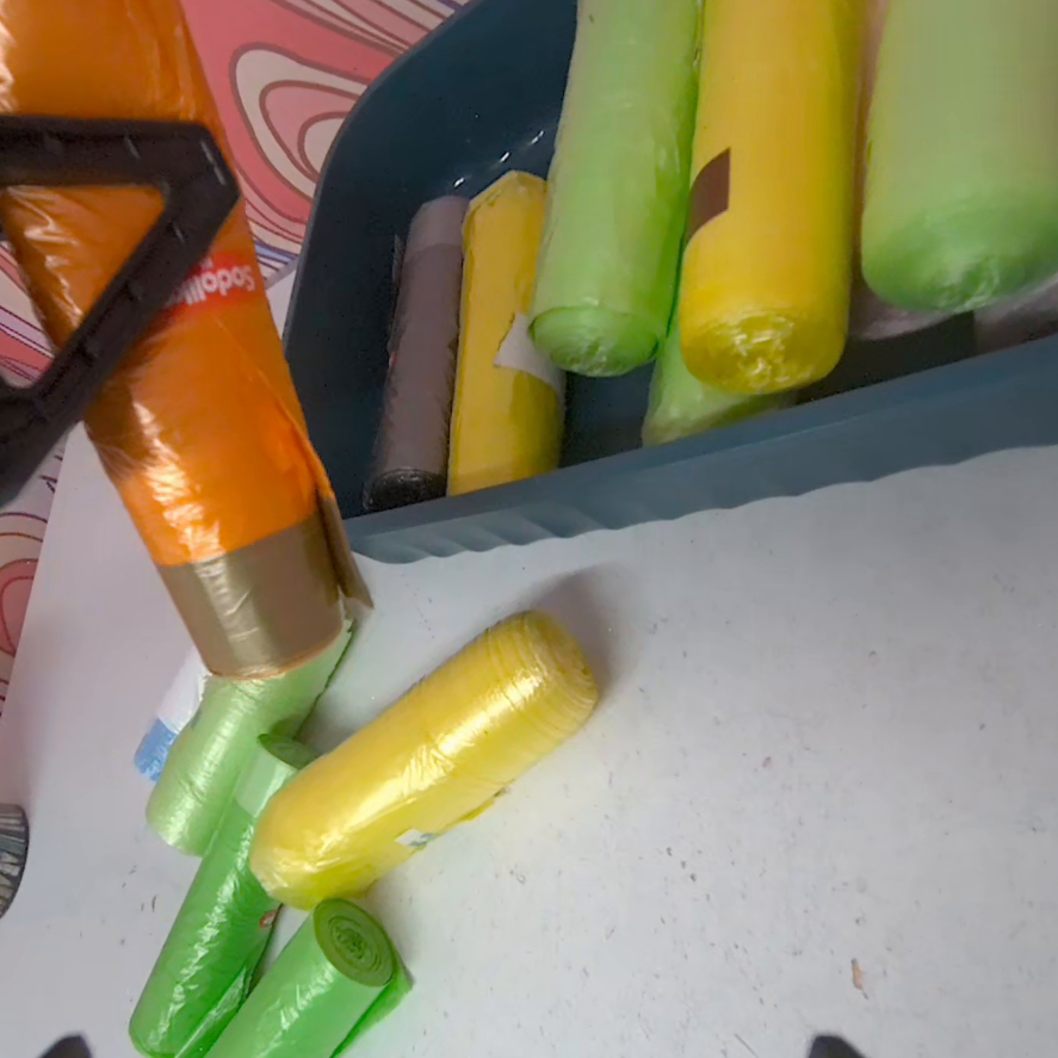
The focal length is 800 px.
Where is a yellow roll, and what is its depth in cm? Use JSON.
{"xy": [503, 703], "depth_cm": 29.1}
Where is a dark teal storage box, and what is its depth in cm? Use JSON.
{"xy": [456, 116], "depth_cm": 42.0}
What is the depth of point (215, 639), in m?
0.189
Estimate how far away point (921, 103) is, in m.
0.196
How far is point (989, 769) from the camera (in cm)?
22.2
